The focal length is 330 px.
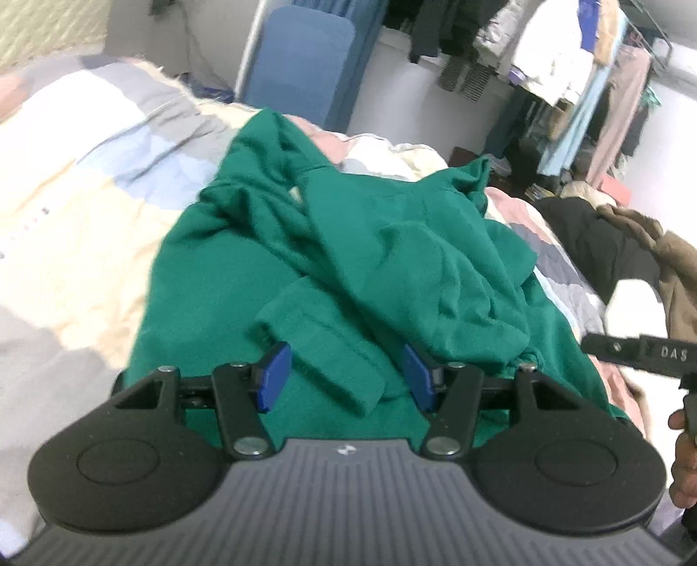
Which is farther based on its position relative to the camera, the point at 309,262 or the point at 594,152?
the point at 594,152

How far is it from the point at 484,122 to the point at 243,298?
7.981 ft

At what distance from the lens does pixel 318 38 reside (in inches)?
41.62

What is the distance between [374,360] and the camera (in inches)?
9.08

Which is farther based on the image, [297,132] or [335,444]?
[297,132]

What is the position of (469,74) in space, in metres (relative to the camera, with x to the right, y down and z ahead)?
(0.690, -1.138, 1.540)

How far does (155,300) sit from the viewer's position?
226 millimetres

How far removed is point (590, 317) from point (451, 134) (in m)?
2.042

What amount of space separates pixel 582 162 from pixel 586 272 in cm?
130.1

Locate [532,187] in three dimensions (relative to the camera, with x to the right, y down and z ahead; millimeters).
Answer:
(1106, -504, 1701)

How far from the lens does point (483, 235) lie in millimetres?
386

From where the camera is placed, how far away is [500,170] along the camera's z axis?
1868 millimetres

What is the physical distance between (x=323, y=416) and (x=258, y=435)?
0.508 ft

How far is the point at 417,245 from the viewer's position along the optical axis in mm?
255

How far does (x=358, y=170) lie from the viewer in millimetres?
603

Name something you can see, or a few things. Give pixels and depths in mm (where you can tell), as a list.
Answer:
- blue panel (305, 65): 1113 mm
- crumpled green sweatshirt (392, 244): 271 mm
- patchwork quilt (87, 196): 290 mm
- clothes rack (646, 41)

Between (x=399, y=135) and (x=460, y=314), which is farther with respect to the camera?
(x=399, y=135)

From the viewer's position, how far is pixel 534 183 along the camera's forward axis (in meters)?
1.689
